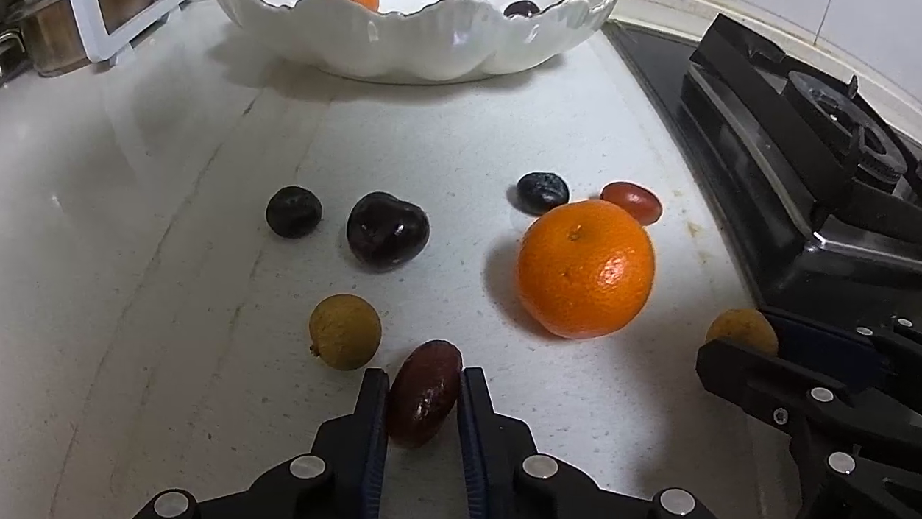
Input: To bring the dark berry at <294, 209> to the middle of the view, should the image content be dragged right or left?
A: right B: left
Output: A
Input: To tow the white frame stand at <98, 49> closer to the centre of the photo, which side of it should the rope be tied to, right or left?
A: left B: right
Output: B
